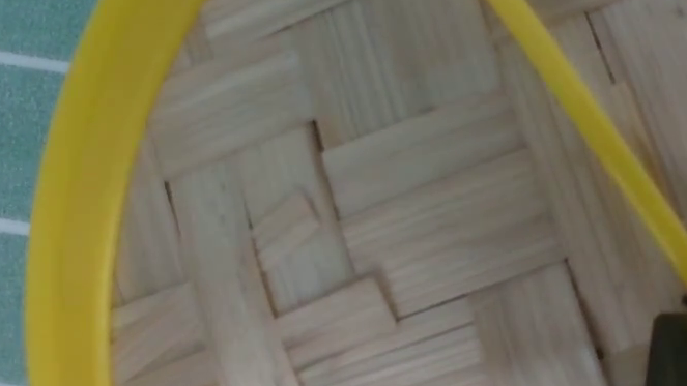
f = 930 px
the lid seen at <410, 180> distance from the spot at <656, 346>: 4 centimeters
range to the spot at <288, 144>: 14 centimeters
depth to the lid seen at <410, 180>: 14 centimeters
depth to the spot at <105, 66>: 14 centimeters
